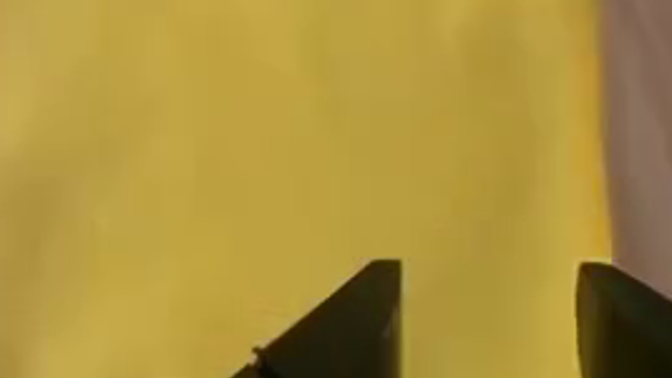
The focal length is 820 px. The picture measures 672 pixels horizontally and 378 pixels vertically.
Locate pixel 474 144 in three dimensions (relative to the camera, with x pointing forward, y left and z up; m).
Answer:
(0.186, -0.032, 0.010)

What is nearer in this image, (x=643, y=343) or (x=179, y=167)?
(x=643, y=343)

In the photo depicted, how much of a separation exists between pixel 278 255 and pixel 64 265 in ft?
0.133

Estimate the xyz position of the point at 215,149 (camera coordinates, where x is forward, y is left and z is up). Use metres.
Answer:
(0.173, 0.025, 0.008)

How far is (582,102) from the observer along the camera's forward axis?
19.6cm

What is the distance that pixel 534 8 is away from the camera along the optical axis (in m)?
0.201

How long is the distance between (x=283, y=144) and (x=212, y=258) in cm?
2.8

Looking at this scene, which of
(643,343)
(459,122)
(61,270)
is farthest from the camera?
(459,122)

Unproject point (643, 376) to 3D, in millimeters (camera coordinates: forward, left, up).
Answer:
(79, -31, -19)

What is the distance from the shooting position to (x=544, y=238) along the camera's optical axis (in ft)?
0.603

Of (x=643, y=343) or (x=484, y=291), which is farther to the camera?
(x=484, y=291)

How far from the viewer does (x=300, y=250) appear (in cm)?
17.1

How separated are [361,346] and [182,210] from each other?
0.313 ft

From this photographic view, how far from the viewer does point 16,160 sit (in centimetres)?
16.4

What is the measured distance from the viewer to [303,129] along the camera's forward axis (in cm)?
17.9

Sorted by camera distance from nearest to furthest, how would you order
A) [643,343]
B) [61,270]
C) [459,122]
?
[643,343] → [61,270] → [459,122]

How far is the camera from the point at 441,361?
0.171 m

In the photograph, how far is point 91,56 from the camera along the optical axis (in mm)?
173

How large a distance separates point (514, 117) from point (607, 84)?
0.029m

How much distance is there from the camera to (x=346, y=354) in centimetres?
7.7

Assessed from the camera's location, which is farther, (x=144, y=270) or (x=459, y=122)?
(x=459, y=122)

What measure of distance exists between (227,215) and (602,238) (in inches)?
3.40

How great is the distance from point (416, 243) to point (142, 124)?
0.205ft
